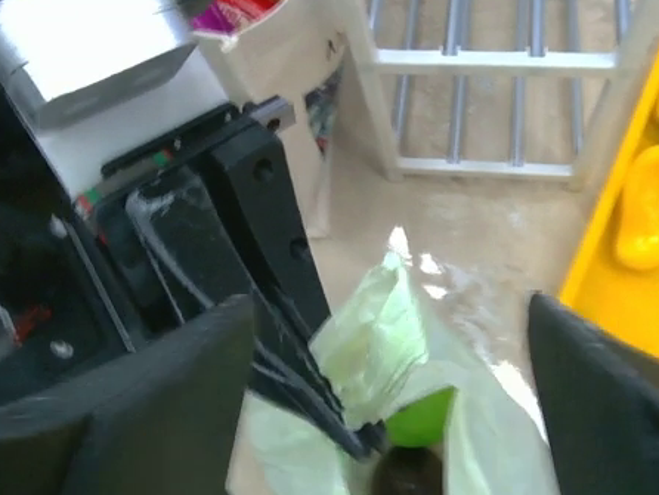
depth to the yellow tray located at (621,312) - 48.2 cm
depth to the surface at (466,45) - 60.5 cm
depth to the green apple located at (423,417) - 38.5 cm
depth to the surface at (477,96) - 58.2 cm
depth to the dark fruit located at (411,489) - 42.2 cm
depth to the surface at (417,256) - 54.2 cm
